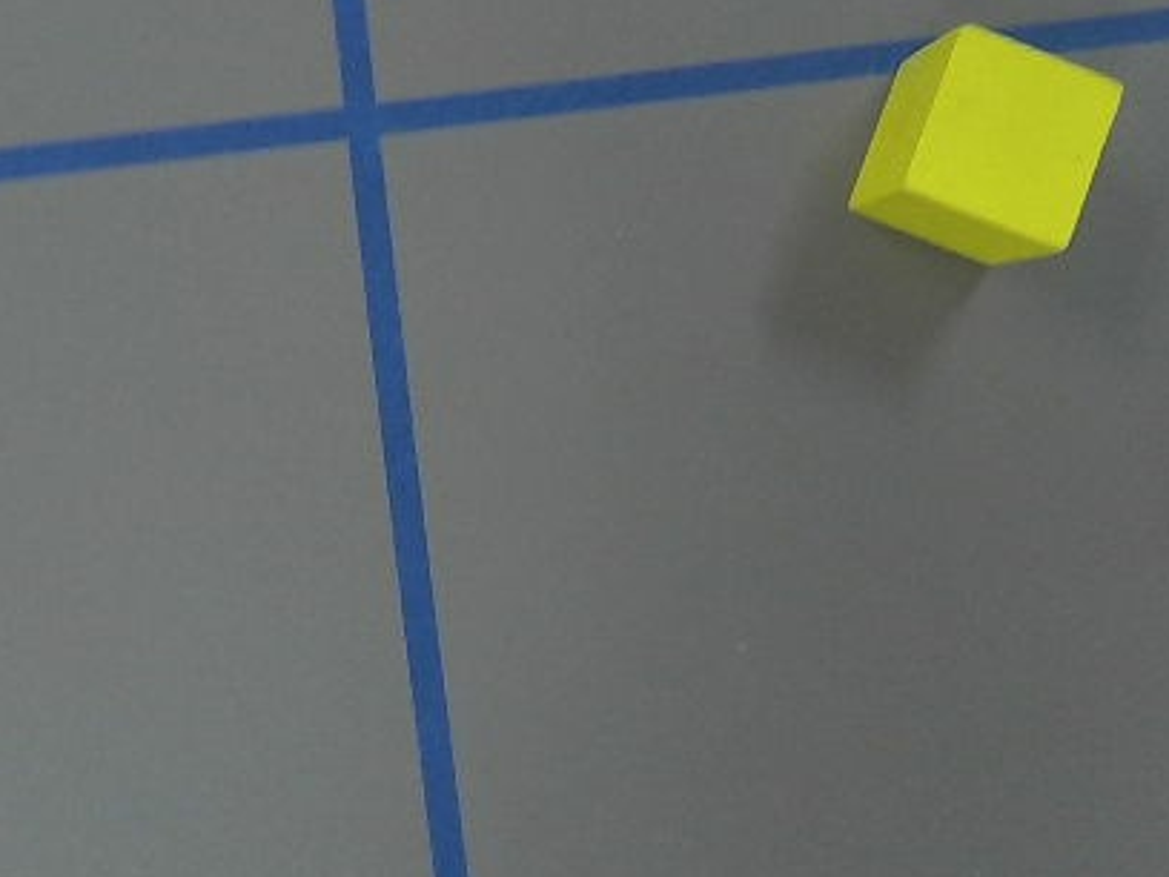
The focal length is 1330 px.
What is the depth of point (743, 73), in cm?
42.2
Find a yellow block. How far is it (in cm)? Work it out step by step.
Pixel: (992, 133)
Edge pixels: (886, 108), (1087, 185)
Apparent size = √((1087 − 886)² + (185 − 108)²) = 215 px
Actual size ≈ 6.0 cm
Depth = focal length × actual size / apparent size = 1330 × 6.0 / 215 = 37.1 cm
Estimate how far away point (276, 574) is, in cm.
40.8
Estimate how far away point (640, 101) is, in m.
0.422
